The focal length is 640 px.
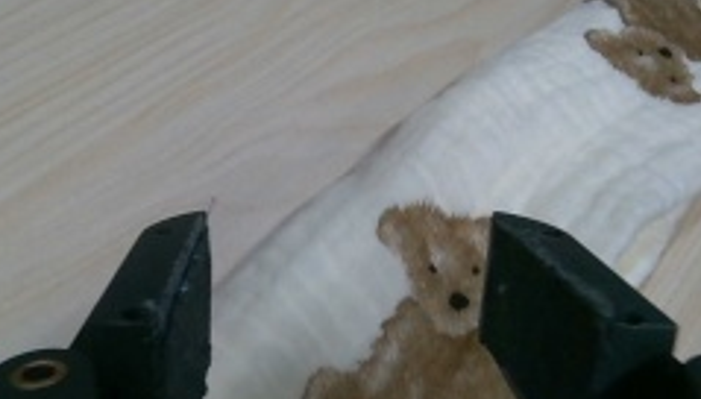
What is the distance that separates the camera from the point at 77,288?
0.522 feet

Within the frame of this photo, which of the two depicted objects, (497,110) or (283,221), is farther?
(497,110)

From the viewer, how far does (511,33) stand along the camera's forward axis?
245 mm

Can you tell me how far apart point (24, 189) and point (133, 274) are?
4.43 inches

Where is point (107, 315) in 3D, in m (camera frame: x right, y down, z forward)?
(-0.028, 0.013, 0.070)

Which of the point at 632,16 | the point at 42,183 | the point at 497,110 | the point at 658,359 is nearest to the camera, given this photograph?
the point at 658,359

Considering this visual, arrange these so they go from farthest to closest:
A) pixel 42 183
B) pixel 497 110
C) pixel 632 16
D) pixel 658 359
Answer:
1. pixel 632 16
2. pixel 497 110
3. pixel 42 183
4. pixel 658 359

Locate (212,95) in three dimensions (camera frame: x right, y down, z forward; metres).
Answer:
(-0.045, -0.033, 0.203)

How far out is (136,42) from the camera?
0.692 ft

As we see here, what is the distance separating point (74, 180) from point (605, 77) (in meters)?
0.17

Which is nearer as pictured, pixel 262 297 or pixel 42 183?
pixel 262 297

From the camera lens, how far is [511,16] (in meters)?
0.25

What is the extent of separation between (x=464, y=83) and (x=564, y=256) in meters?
0.12

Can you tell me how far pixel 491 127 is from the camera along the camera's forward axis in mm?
193

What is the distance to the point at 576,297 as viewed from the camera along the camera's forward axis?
0.08m

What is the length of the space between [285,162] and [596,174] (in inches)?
3.64

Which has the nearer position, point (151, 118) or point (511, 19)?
point (151, 118)

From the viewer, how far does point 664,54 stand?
0.744 ft

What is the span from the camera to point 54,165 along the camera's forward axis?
0.584 ft

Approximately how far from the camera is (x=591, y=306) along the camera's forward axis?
0.249 feet

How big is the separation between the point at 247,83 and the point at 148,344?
15.0cm

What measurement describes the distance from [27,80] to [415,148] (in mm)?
123

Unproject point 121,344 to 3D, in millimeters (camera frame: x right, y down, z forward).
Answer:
(-26, 16, 69)
